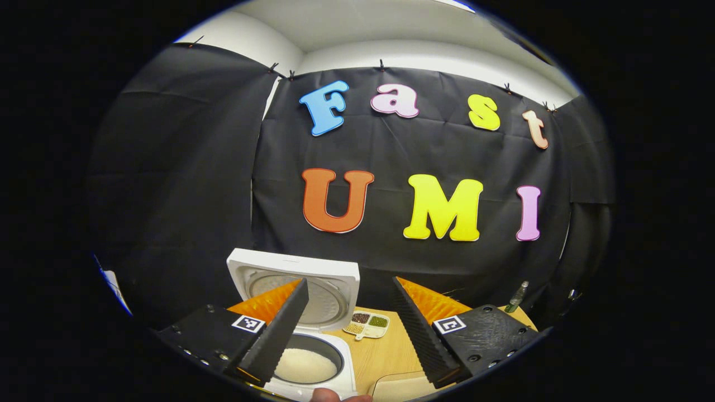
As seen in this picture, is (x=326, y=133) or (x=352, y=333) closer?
(x=352, y=333)

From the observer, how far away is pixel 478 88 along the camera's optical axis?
0.58 meters

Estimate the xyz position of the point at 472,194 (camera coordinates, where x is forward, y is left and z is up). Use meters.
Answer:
(0.620, -0.476, 0.036)

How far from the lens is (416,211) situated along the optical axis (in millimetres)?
661

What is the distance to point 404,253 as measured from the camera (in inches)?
25.89

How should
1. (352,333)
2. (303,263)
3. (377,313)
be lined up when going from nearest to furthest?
(303,263)
(352,333)
(377,313)

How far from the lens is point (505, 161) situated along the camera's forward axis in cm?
58.3

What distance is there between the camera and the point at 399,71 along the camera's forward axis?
0.65 metres

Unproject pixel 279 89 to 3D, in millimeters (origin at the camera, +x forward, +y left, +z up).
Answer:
(740, 432, 715)

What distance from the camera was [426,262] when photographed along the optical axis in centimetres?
63.6

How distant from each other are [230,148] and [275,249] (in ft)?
1.87

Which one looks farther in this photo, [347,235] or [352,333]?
[347,235]

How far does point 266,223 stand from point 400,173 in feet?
2.13

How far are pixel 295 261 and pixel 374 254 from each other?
0.48m

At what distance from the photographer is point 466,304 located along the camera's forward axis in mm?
582

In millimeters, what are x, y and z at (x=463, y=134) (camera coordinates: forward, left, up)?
(622, -468, 331)

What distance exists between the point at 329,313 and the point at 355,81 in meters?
1.02

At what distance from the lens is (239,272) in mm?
233

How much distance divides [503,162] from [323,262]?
851 millimetres

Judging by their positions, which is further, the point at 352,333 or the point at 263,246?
the point at 263,246

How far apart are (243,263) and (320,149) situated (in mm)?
631

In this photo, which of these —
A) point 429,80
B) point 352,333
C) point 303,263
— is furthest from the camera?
point 429,80

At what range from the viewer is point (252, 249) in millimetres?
715
